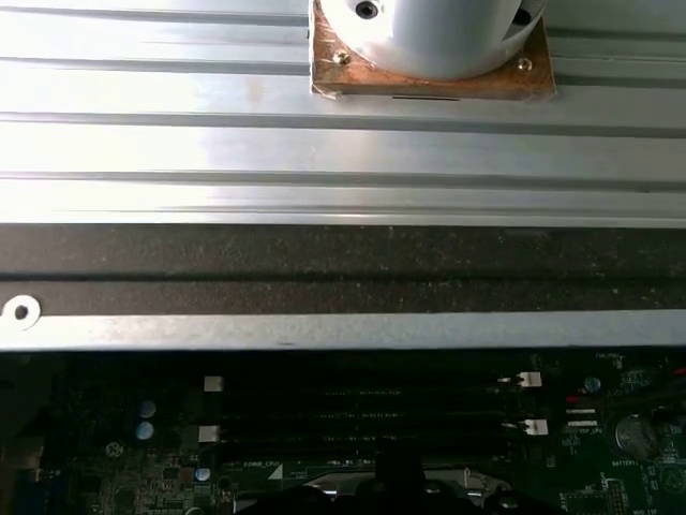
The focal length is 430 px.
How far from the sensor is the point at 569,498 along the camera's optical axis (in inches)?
7.62

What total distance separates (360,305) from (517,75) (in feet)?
0.88

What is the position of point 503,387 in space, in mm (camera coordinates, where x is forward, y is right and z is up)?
(202, 76, -60)

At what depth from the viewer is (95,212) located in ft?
0.78

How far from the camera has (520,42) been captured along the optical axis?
0.874 feet

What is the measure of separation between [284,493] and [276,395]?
0.04 m

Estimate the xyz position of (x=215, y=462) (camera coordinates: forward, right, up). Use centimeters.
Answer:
(18.6, -5.6, -8.8)

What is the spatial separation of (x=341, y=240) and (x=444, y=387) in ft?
0.53

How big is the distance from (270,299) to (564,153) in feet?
0.88

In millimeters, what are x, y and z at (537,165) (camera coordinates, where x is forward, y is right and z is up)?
(265, 122, 61)

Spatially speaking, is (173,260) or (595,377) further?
(595,377)

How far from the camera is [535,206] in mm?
258

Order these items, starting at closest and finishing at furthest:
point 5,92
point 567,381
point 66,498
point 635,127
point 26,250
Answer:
point 26,250 < point 66,498 < point 567,381 < point 5,92 < point 635,127

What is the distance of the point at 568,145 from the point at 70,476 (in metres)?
0.33

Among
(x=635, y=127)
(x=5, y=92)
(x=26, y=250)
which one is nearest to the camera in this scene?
(x=26, y=250)

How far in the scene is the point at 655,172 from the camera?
0.27 meters

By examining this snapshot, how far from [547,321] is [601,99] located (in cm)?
28.6

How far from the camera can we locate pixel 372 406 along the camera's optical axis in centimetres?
19.8

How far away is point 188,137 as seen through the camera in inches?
10.10

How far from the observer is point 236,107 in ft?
0.86

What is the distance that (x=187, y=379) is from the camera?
0.650ft

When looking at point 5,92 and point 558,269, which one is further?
point 5,92

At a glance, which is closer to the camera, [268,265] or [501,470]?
[268,265]
